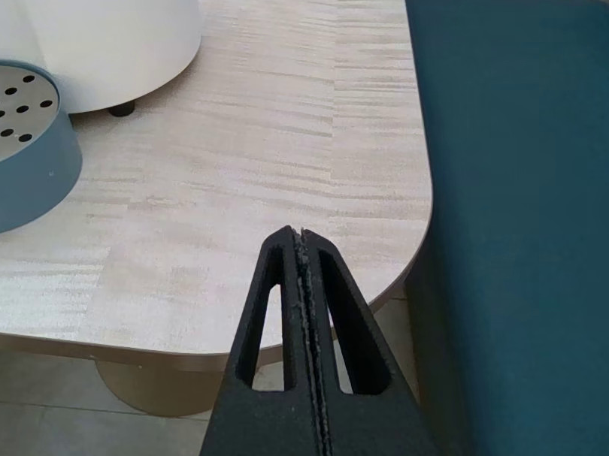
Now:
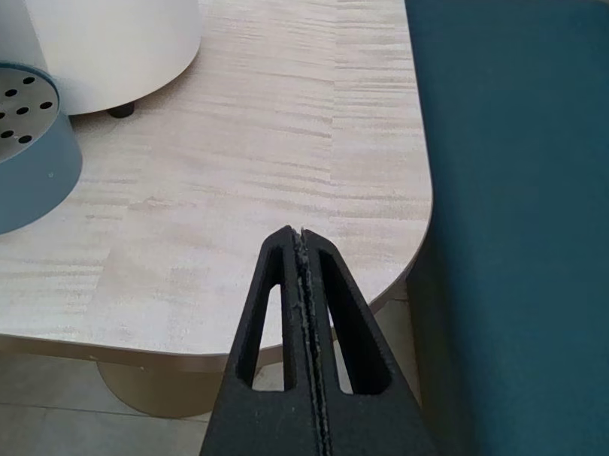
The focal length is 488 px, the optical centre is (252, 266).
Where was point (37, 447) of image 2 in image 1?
[36, 445]
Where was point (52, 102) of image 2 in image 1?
[52, 100]
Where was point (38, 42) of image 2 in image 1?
[37, 40]
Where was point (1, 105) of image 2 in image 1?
[1, 103]
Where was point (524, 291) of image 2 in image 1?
[523, 291]
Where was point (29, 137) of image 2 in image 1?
[29, 135]
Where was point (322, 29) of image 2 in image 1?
[322, 28]
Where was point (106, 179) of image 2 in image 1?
[106, 178]
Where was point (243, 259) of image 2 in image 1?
[244, 259]
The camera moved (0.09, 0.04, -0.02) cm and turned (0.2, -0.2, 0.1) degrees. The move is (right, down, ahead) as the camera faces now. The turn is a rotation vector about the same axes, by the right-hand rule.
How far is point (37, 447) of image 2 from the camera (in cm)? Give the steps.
Same point in image 1: (36, 445)
Lens distortion: small
Without the rotation = (36, 445) rotated by (-0.2, 0.2, -0.1) degrees = (38, 447)
Disparity in x = 38 - 37 = 1 px, too small to triangulate
Estimated depth ≈ 97.4 cm
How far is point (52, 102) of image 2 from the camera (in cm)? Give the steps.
Same point in image 1: (52, 100)
Lens distortion: small
Without the rotation = (52, 100) rotated by (-0.2, 0.2, -0.1) degrees = (54, 102)
Disparity in x = 54 - 52 = 2 px, too small to triangulate
Estimated depth ≈ 31.1 cm
